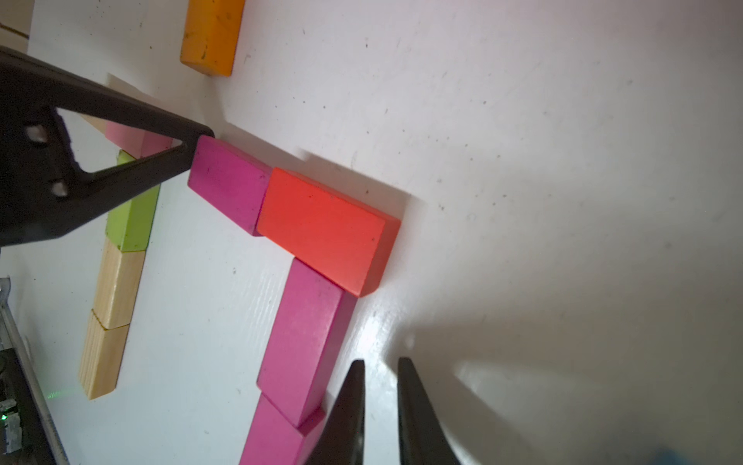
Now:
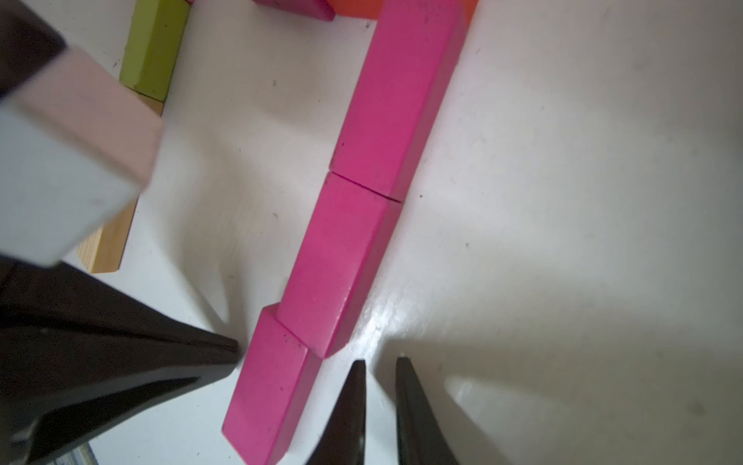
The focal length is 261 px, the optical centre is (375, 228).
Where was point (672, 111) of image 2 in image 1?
[553, 421]
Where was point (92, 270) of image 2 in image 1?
[91, 395]
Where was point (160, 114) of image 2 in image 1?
[143, 259]
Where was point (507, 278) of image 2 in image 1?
out of view
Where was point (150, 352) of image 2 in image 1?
out of view
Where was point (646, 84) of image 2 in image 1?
[532, 390]
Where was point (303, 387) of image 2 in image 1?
out of view
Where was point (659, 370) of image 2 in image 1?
out of view
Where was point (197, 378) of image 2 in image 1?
out of view
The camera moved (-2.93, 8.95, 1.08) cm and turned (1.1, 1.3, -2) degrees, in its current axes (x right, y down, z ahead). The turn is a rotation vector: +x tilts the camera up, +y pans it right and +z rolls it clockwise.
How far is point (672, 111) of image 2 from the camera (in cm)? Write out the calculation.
Same point in image 1: (553, 421)
Lens distortion: small, but non-square pixels can throw off triangulation
Depth by eye ≈ 7.0 cm
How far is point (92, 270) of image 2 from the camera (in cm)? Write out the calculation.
Same point in image 1: (91, 395)
Lens distortion: small, but non-square pixels can throw off triangulation
Depth by eye ≈ 18.0 cm
